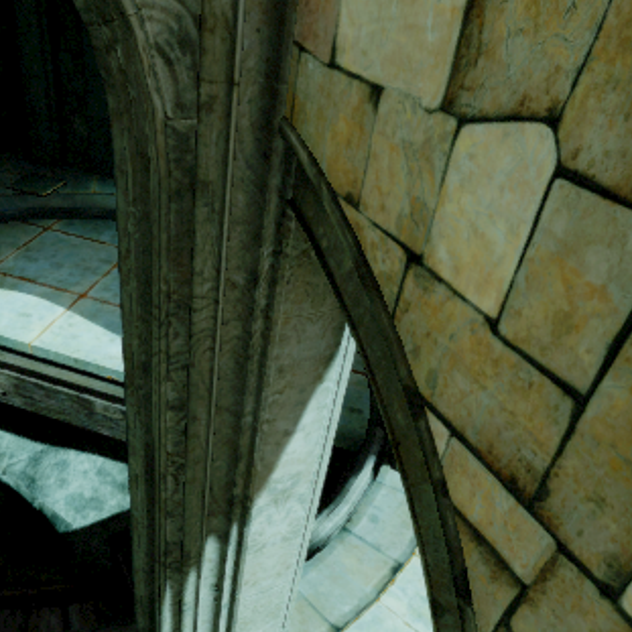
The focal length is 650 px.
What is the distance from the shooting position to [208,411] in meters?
3.45

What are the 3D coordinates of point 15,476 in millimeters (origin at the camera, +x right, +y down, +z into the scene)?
(-4461, 2385, 9012)

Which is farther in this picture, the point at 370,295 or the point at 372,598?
the point at 372,598

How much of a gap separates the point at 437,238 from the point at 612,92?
616 mm

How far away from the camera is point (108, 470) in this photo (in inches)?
349

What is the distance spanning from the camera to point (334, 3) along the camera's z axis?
2.24 m

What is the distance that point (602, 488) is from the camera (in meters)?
1.60

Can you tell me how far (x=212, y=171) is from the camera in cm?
275

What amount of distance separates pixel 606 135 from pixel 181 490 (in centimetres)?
316

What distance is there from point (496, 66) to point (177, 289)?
6.05 feet

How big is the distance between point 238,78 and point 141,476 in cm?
251

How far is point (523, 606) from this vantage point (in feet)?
6.18

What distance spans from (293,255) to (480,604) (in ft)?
5.20

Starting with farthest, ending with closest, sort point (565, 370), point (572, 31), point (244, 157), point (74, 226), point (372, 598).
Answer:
1. point (74, 226)
2. point (372, 598)
3. point (244, 157)
4. point (565, 370)
5. point (572, 31)

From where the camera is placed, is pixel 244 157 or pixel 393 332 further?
pixel 244 157

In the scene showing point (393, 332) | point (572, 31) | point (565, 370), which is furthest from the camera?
point (393, 332)

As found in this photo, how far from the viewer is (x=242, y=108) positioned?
8.61ft

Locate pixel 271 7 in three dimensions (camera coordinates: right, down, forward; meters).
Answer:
(-0.18, -1.07, 2.45)

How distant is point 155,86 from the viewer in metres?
2.59

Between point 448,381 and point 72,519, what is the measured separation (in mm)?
8202

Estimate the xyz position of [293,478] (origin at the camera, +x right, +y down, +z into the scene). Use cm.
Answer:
(-15, 99, 380)

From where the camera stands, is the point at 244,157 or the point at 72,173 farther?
the point at 72,173

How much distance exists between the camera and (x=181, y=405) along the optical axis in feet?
11.5
